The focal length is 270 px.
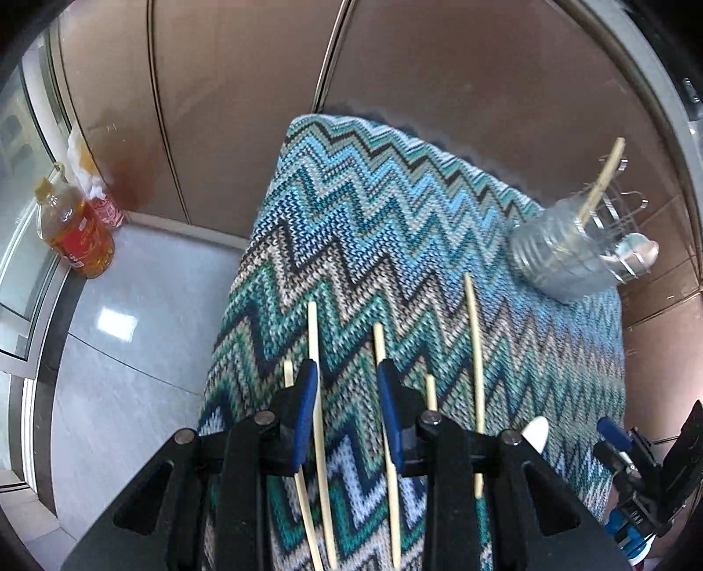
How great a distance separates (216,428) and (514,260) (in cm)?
30.4

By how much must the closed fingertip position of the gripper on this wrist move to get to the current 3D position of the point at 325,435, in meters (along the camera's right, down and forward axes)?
(-0.014, 0.052, 0.020)

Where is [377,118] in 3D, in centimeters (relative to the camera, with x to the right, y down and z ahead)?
(3.6, -21.9, 28.1)

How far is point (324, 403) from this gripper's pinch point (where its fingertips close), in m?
0.04

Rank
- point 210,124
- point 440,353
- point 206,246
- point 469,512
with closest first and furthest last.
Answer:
1. point 469,512
2. point 440,353
3. point 210,124
4. point 206,246

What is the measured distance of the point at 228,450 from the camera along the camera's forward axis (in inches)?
2.40

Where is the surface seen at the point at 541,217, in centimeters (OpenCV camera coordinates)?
(19.5, -7.9, 21.2)

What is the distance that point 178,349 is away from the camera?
537 millimetres

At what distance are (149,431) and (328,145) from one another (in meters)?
0.68

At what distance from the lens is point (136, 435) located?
0.43 m

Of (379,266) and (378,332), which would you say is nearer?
(378,332)

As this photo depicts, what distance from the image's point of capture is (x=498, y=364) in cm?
20.3

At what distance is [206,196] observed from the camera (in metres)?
0.46

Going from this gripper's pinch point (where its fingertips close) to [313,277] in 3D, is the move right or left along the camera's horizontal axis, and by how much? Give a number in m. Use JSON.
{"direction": "left", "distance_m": 0.023}

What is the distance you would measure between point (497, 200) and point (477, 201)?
0.144ft

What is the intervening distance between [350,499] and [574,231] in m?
0.28

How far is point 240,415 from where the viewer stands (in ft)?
0.46

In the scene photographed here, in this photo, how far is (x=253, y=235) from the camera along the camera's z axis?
17.8cm

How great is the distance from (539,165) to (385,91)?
0.753 ft

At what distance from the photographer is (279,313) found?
165 millimetres

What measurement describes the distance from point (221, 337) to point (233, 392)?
0.03 metres

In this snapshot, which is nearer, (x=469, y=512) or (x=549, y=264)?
(x=469, y=512)

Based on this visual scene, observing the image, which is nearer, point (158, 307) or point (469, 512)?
point (469, 512)

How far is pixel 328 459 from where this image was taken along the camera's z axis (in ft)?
0.48

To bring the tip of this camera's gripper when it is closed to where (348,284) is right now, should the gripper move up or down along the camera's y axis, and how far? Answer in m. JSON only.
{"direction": "up", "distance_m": 0.042}

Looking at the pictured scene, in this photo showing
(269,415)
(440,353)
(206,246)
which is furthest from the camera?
(206,246)

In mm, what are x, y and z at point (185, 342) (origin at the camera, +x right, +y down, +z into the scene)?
(-385, 110, 547)
